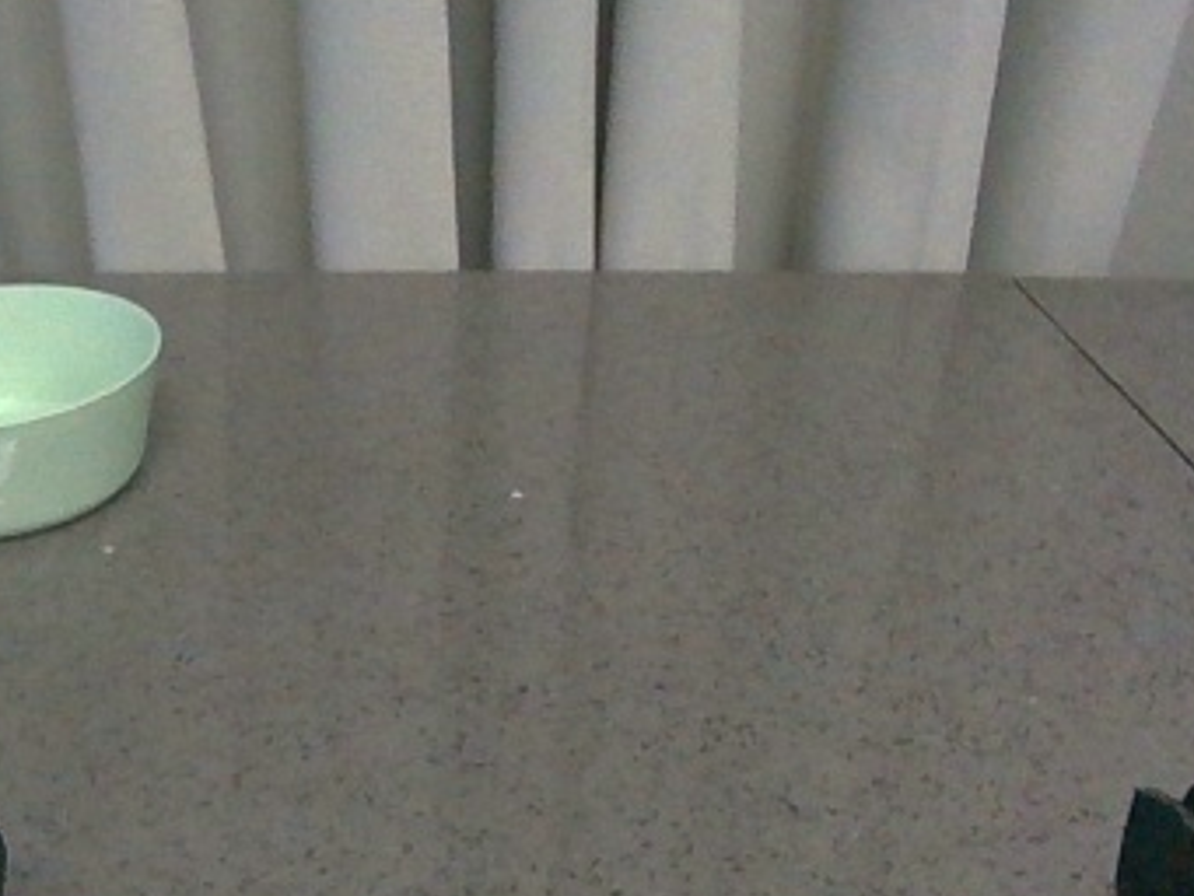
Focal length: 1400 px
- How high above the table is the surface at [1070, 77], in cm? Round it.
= 9
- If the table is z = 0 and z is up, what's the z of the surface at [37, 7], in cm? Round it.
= 11
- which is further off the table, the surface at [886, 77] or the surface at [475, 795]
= surface at [886, 77]
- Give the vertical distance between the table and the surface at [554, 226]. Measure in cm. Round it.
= 2
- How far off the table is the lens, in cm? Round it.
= 23
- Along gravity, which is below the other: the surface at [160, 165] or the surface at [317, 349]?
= surface at [317, 349]
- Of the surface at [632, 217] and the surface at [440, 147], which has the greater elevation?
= surface at [440, 147]
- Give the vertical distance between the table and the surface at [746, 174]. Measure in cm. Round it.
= 4
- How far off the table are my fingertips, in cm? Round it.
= 16
